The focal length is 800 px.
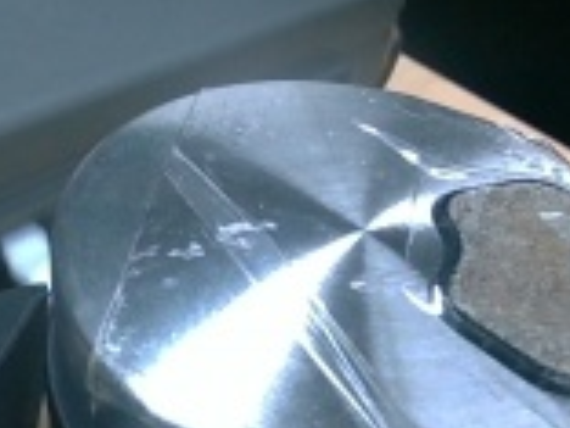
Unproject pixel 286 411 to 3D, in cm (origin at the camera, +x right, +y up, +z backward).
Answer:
(0.0, -1.5, -6.1)

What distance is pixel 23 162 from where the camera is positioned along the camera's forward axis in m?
0.21

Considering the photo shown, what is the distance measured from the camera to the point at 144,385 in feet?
0.20

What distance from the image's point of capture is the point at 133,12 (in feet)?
0.97

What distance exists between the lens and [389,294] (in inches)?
2.77

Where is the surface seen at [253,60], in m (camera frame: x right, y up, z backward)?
(-0.010, 0.047, -0.252)

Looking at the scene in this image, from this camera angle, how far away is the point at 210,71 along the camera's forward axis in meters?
0.24

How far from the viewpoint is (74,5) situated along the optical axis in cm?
29.0

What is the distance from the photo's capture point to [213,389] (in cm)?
6.1

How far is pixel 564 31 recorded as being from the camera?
99.2cm
